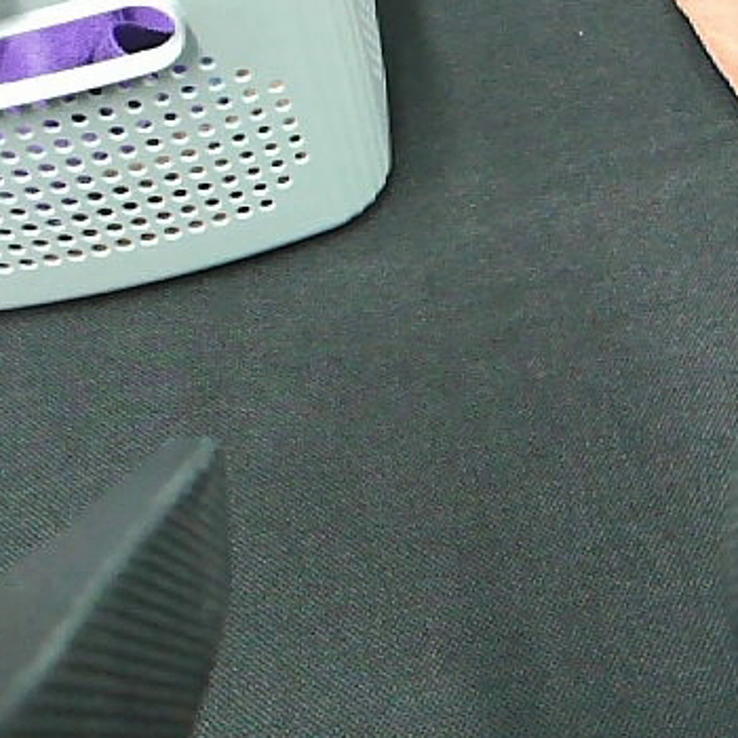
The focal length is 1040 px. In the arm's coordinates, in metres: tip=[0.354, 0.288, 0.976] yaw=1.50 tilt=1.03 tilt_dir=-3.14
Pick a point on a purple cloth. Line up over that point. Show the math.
Purple cloth: at (57, 51)
Going straight down, the gripper lands: below the picture
Offset right in the picture ≈ -0.172 m
Offset up in the picture ≈ 0.251 m
Picture right, in the arm's axes = (cos(yaw), sin(yaw)) = (cos(1.50), sin(1.50)) = (0.071, 0.997)
Picture up, in the arm's axes = (-sin(yaw), cos(yaw)) = (-0.997, 0.071)
Move = offset right · picture right + offset up · picture up = -0.172 · (0.071, 0.997) + 0.251 · (-0.997, 0.071) = (-0.262, -0.154) m
Goal = tip + move = (0.354, 0.288) + (-0.262, -0.154) = (0.092, 0.134) m
Distance to move = √((-0.262)² + (-0.154)²) = 0.304 m
Lined up before the move (within 0.02 m)? 0.304 ≥ 0.02, so no
